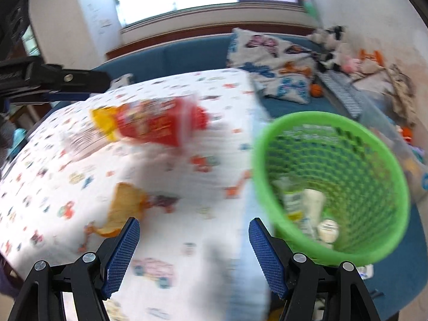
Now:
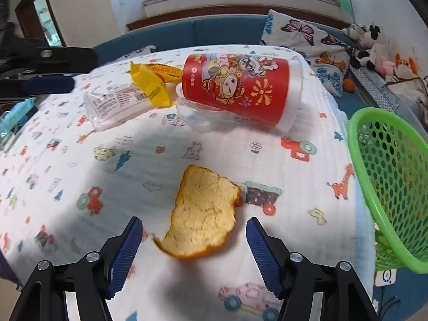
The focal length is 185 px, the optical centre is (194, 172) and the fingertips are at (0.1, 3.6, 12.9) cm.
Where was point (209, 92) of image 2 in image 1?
[131, 132]
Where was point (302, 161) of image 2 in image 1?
[204, 172]
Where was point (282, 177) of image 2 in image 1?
[185, 186]
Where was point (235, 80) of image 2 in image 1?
[145, 121]
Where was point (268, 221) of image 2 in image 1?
[166, 217]
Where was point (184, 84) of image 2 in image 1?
[119, 127]
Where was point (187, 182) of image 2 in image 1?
[118, 194]
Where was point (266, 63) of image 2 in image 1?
[165, 105]
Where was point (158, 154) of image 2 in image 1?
[109, 176]
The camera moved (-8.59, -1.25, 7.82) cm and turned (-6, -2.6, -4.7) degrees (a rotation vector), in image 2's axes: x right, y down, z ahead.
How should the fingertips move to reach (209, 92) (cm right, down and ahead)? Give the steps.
Same point in image 1: (131, 132)
Lens distortion: too large to triangulate
Depth ≈ 16.7 cm
Right of the camera ≈ 1.5 cm
Down from the camera ≈ -7.8 cm
From the fingertips = (right, down, depth) - fingertips = (1.5, -7.8, 16.7) - (0.1, 3.6, 12.9) = (1.4, -11.4, 3.8) cm
Would the fingertips close on that exact spot? no
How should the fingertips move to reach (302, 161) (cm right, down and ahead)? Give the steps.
Same point in image 1: (204, 172)
Lens distortion: too large to triangulate
Depth ≈ 16.6 cm
Right of the camera ≈ 11.1 cm
Down from the camera ≈ -1.2 cm
From the fingertips = (right, down, depth) - fingertips = (11.1, -1.2, 16.6) - (0.1, 3.6, 12.9) = (11.0, -4.8, 3.7) cm
Would the fingertips close on that exact spot? no
